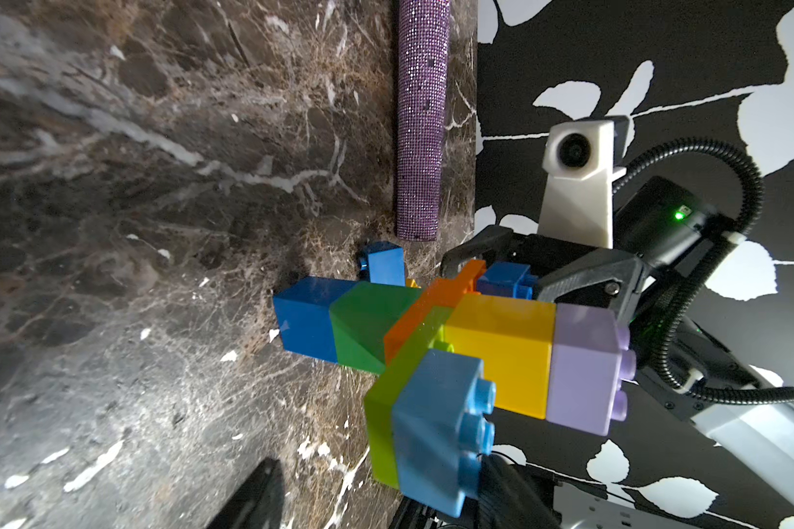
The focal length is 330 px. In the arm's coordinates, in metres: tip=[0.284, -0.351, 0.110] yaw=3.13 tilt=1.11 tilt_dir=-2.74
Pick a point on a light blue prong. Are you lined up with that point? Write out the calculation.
Light blue prong: pixel (438, 430)
Spot straight below the gripper: (182, 399)
Offset right in the picture: about 0.003 m
Offset up in the picture: about 0.013 m, ignoring height (the point only appears below the landing spot because of the viewpoint)
Picture right, in the arm's axes = (cos(yaw), sin(yaw)) = (cos(3.13), sin(3.13)) = (-1.000, 0.012)
Picture up, in the arm's axes = (-sin(yaw), cos(yaw)) = (-0.012, -1.000)
Move = offset right * picture right + offset up * picture up = 0.003 * (-1.000, 0.012) + 0.013 * (-0.012, -1.000) = (-0.003, -0.013) m
Target = tip + move = (0.284, -0.351) + (-0.003, -0.013) = (0.281, -0.364) m
Length of the move = sqrt((-0.003)^2 + (-0.013)^2) = 0.013 m
Lined up (within 0.02 m)? 0.013 < 0.02, so yes
